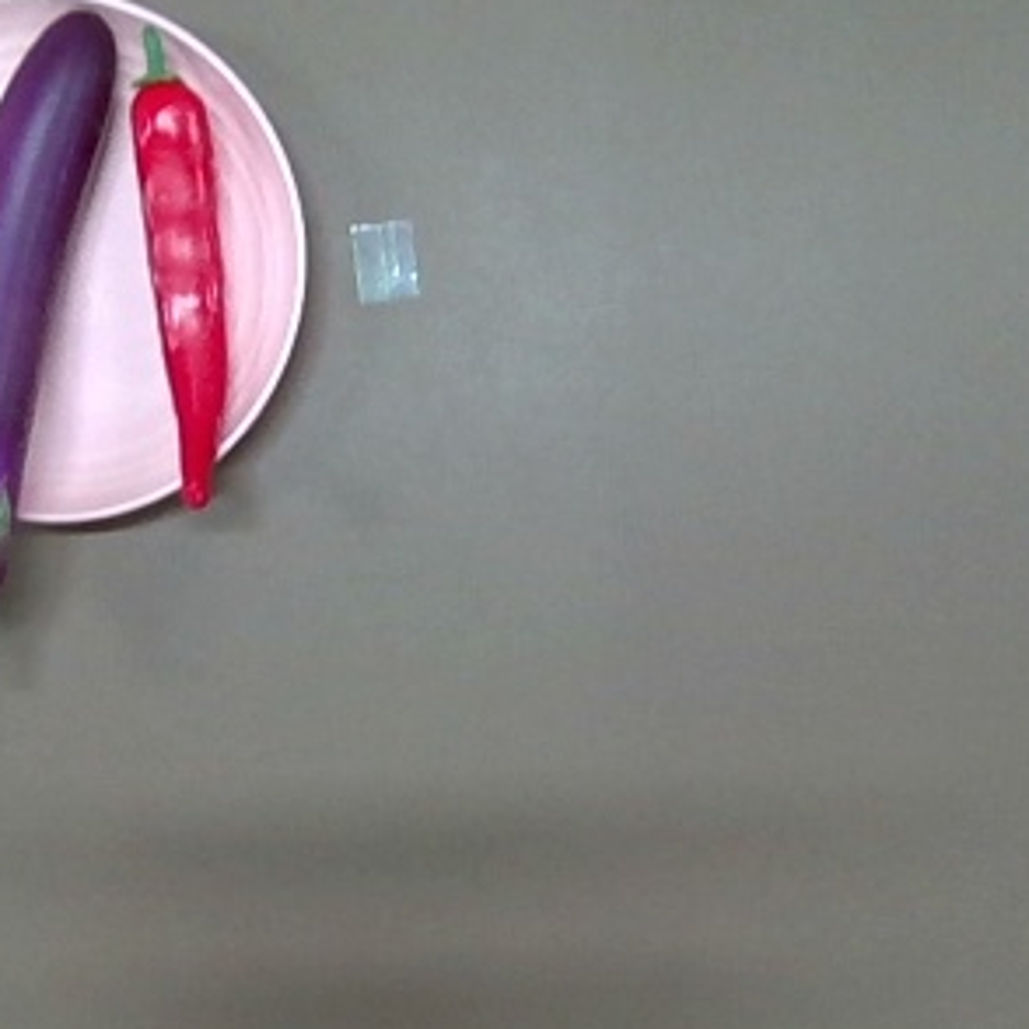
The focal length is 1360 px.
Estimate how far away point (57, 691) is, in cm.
56.1
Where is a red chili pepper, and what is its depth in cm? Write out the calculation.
Location: (173, 141)
Edge pixels: (159, 34), (213, 462)
Size in pixels = √((213 − 159)² + (462 − 34)²) = 431 px
Real size ≈ 15.9 cm
Depth = focal length × real size / size in pixels = 1360 × 15.9 / 431 = 50.2 cm
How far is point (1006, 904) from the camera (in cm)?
55.6
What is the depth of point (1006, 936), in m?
0.558
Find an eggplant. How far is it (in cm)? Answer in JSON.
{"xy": [40, 145], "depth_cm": 49.6}
